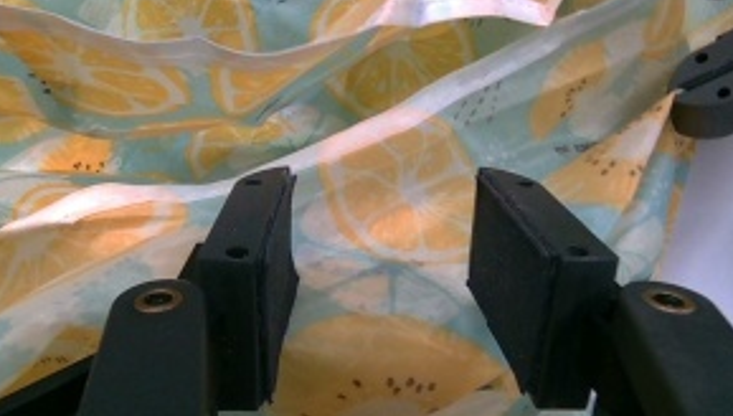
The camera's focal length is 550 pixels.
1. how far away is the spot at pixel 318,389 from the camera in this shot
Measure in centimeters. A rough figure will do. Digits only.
11
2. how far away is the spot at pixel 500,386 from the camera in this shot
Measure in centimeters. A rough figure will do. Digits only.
11
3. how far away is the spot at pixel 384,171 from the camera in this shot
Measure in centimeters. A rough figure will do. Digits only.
12
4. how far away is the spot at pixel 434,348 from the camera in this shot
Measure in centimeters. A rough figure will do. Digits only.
12
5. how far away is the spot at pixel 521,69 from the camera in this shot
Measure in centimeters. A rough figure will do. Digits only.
14
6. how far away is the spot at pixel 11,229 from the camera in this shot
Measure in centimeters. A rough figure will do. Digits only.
11
